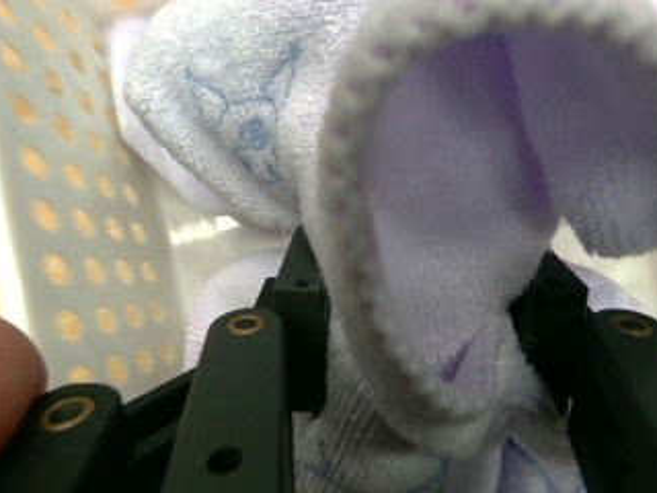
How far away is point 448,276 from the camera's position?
0.256ft

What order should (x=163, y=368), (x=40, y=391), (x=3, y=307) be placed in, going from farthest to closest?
(x=163, y=368), (x=3, y=307), (x=40, y=391)

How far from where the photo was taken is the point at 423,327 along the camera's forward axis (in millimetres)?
77

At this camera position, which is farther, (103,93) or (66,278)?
(103,93)

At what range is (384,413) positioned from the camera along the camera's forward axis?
0.076 m

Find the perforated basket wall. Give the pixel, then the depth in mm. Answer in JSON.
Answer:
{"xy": [74, 183], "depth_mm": 143}

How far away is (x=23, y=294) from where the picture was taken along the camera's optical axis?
112 mm

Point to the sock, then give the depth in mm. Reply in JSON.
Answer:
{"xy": [442, 257], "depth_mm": 78}

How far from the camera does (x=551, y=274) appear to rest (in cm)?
8.2

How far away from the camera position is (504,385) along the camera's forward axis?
77mm

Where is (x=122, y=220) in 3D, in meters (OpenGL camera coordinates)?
(-0.072, 0.009, -0.163)

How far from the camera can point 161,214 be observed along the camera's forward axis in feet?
0.627

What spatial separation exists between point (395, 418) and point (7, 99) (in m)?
0.128

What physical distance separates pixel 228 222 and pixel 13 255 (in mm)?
85

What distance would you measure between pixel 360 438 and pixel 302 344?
1.9 centimetres

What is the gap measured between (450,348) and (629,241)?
3.5cm

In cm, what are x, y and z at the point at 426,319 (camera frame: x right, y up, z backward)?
(1.7, -1.3, -7.8)

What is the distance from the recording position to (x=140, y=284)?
0.164m

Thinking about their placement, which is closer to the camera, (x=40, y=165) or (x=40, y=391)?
(x=40, y=391)
